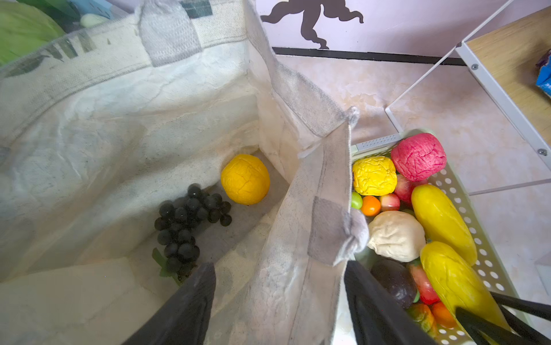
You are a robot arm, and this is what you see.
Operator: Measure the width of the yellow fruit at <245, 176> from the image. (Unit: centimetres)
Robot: About 6.9 cm
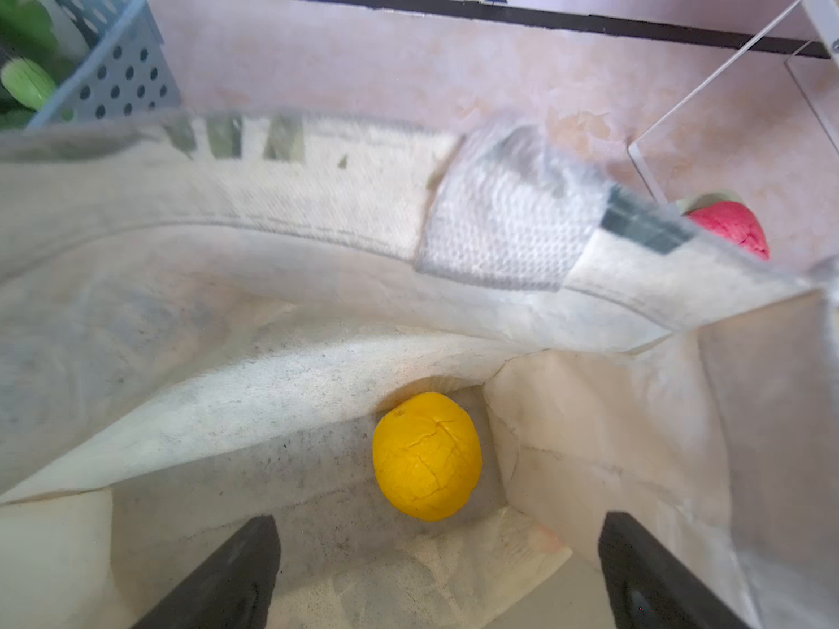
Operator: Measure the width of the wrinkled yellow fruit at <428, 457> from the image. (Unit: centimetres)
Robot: About 6.8 cm
